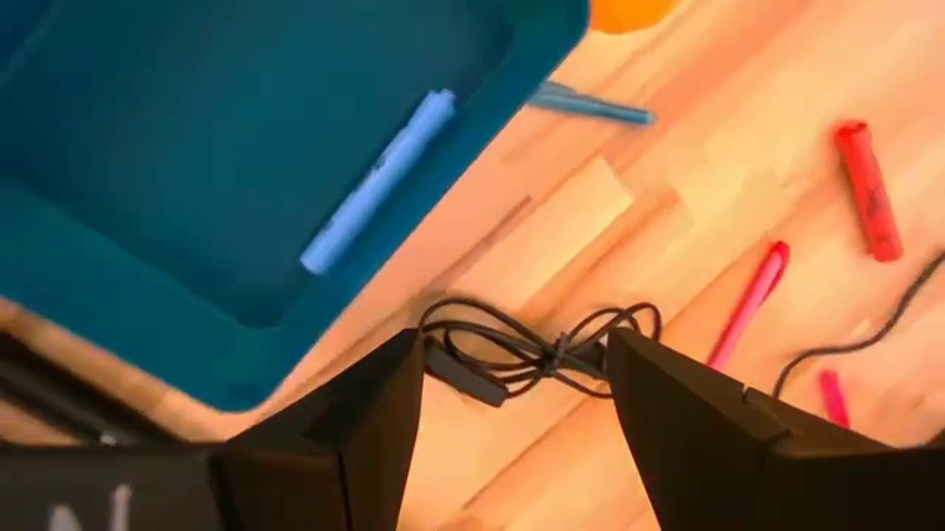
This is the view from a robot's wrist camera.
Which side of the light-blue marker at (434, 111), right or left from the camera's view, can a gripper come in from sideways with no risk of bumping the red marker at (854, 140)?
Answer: left
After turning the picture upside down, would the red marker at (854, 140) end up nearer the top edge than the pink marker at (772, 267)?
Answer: no
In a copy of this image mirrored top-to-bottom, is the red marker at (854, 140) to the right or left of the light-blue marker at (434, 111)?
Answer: right
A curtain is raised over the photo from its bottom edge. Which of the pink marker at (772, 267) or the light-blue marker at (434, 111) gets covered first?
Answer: the pink marker
